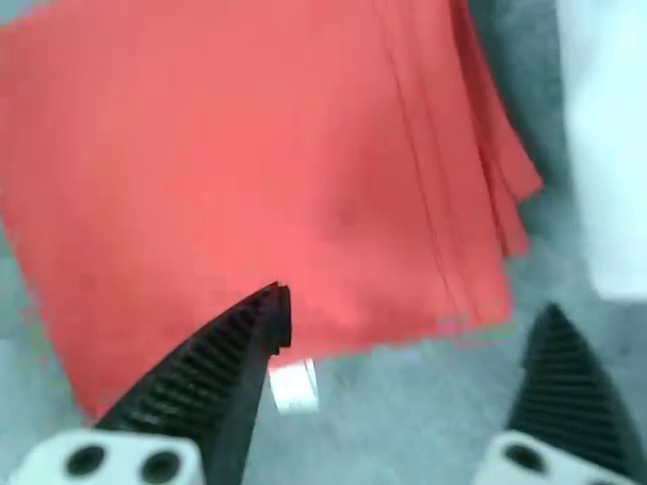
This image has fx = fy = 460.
- How much distance lies between the spot at pixel (551, 441) and the spot at pixel (365, 142), point to point in centimetres?
- Looks like 10.6 cm.
- How far apart are the spot at pixel (131, 415) and the spot at pixel (177, 153) in real space, point to point in centimetres?
- They're about 10.9 cm apart.
- From the camera, how far is the spot at pixel (131, 415) in centimetres?
- 8.3 cm.
- Estimate how far from the lens the spot at pixel (193, 304) is. Give it in centimetres.
- About 18.2 cm.
- Measured from the camera, is the spot at pixel (177, 153) farther than the spot at pixel (551, 441)?
- yes
- Estimate how far from the lens the spot at pixel (365, 142) is. Give it in centimetres.
- The spot at pixel (365, 142) sits about 15.7 cm away.
- Which of the two, the spot at pixel (424, 291) or the spot at pixel (624, 466), is further from the camera?
- The spot at pixel (424, 291), by depth.
